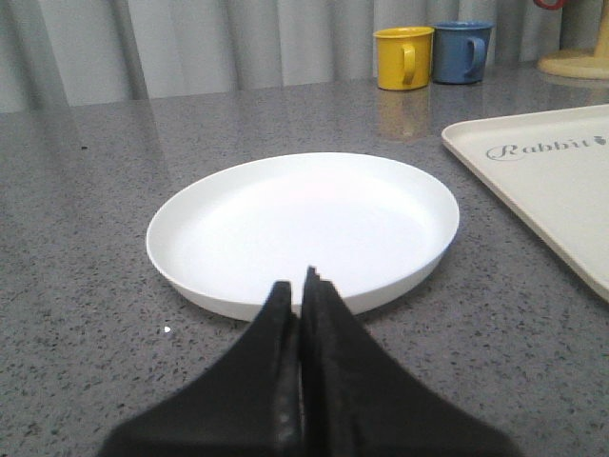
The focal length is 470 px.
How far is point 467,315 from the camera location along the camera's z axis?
0.21 m

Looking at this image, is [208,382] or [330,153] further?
[330,153]

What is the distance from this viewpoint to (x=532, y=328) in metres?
0.20

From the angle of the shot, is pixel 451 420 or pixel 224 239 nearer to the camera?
pixel 451 420

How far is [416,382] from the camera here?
0.07m

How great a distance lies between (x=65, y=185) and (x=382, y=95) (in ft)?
1.24

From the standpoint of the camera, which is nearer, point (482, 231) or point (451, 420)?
point (451, 420)

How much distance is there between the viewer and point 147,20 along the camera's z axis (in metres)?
0.64

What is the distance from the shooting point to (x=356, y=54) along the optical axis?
2.243 ft

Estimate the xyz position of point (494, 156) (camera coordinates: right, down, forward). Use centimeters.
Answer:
(15.0, -4.0, 37.4)

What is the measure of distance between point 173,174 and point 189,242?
139 millimetres

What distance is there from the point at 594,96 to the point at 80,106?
26.05 inches

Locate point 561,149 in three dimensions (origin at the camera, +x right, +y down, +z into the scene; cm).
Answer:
(20.1, -4.5, 36.9)

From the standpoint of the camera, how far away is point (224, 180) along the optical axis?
349 millimetres

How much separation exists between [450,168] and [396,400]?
32.4 centimetres

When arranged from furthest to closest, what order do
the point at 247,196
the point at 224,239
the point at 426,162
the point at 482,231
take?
the point at 426,162, the point at 247,196, the point at 224,239, the point at 482,231

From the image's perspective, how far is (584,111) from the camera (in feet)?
1.38

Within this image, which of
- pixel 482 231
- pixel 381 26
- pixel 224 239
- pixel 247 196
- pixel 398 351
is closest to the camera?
pixel 398 351

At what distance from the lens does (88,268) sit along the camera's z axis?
0.928 feet

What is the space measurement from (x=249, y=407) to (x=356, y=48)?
2.205ft

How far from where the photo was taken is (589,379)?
0.18m

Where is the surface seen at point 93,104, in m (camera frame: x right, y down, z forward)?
(-0.310, -0.151, 0.688)

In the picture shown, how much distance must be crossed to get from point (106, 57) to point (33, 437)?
0.60 m
